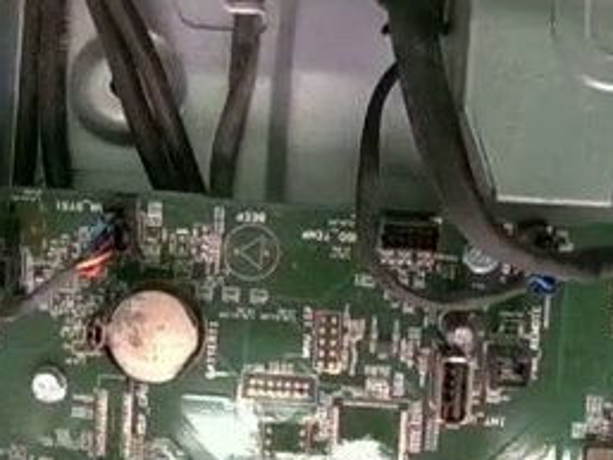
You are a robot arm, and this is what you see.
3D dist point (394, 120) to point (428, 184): 0.7 in.
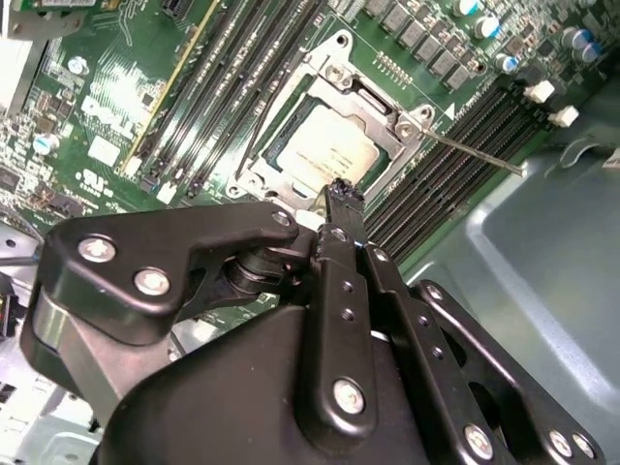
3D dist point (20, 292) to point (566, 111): 13.5 in.
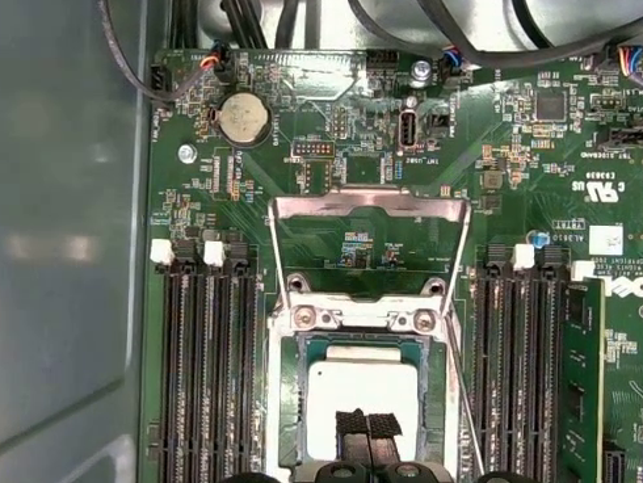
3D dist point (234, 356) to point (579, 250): 5.7 in.
